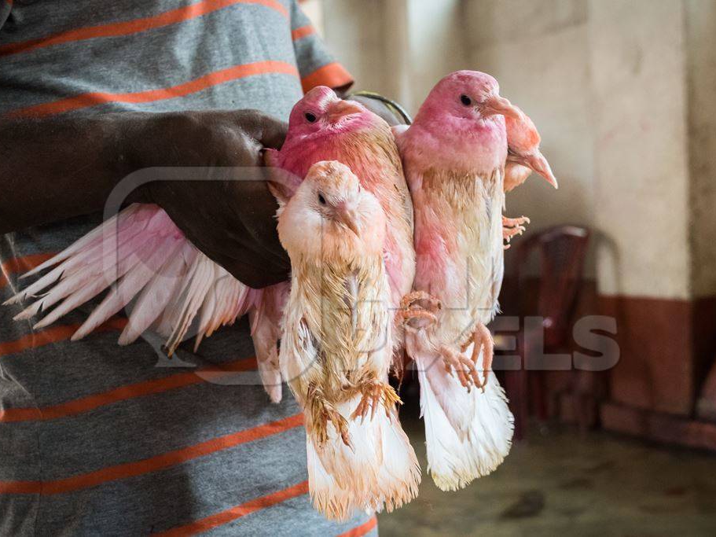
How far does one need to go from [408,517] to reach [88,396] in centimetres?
228

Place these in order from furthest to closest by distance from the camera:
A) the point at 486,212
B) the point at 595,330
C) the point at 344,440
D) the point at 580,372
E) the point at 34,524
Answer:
the point at 580,372
the point at 595,330
the point at 34,524
the point at 486,212
the point at 344,440

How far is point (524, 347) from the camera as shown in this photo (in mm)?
2804

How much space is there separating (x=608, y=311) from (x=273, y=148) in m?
3.21

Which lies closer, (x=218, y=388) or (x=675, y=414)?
(x=218, y=388)

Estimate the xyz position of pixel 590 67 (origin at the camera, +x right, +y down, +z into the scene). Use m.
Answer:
(1.17, -1.01, 3.55)

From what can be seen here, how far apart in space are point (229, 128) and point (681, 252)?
10.1ft

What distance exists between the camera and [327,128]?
0.56 m

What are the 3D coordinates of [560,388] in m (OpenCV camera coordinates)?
(1.05, 0.63, 3.68)

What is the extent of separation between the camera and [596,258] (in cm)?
358

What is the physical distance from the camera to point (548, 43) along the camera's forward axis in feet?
12.7

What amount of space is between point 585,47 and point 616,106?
52cm

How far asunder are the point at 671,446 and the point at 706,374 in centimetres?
37

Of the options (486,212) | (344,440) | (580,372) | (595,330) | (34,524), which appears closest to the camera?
(344,440)

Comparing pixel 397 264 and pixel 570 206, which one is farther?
pixel 570 206

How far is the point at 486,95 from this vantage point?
1.85 feet

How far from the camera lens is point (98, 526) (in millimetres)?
686

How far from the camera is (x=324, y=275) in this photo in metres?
0.50

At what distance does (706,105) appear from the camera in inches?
124

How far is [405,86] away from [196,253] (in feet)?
11.8

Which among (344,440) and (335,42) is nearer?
(344,440)

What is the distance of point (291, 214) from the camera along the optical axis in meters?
0.50

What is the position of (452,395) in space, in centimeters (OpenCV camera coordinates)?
(8, 11, 60)
